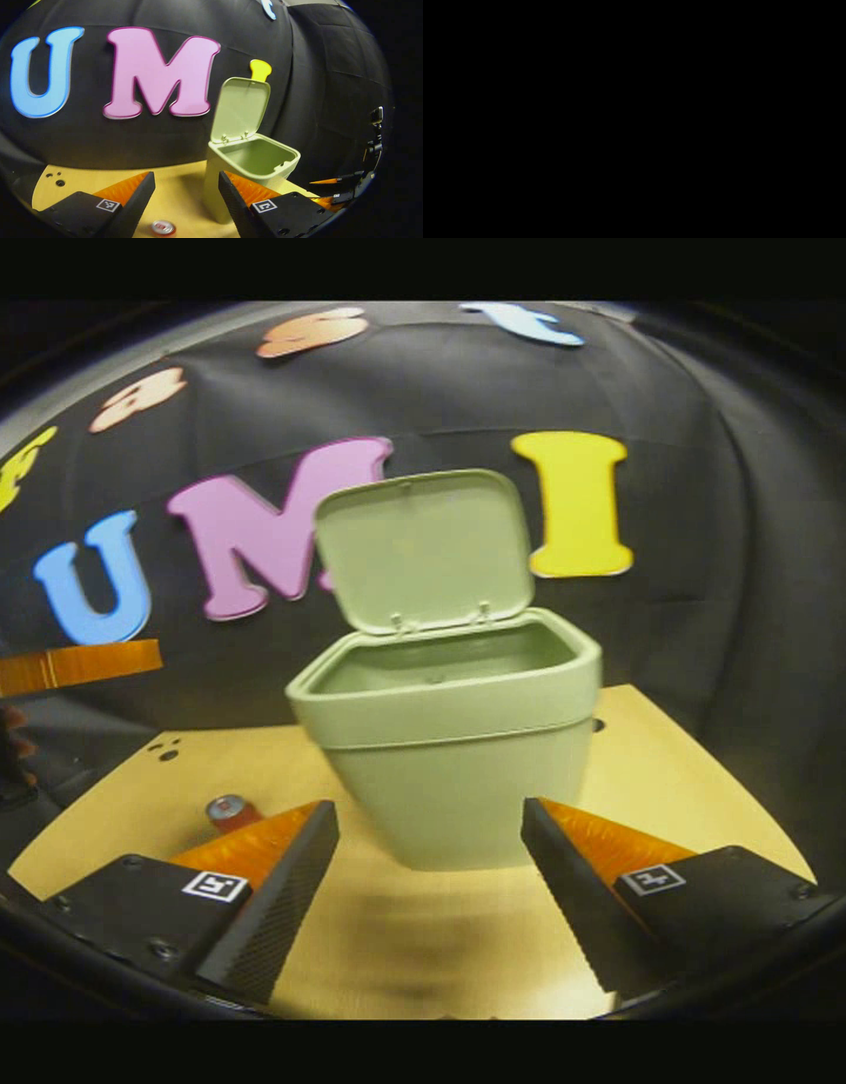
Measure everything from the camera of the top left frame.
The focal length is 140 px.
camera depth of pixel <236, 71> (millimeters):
498
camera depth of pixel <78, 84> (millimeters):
238
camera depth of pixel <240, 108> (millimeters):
379
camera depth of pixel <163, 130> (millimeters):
453
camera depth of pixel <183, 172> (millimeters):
600
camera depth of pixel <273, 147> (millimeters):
402
